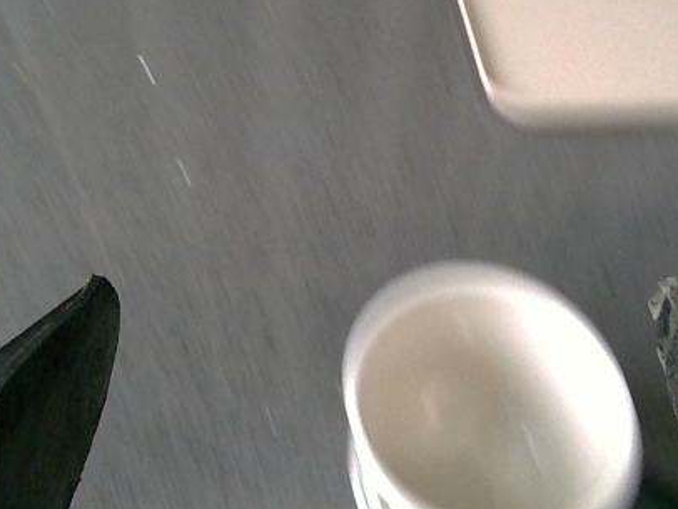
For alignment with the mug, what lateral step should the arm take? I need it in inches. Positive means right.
+2.6
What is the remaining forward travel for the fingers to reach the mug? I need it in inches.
4.8
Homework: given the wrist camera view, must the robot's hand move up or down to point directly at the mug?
down
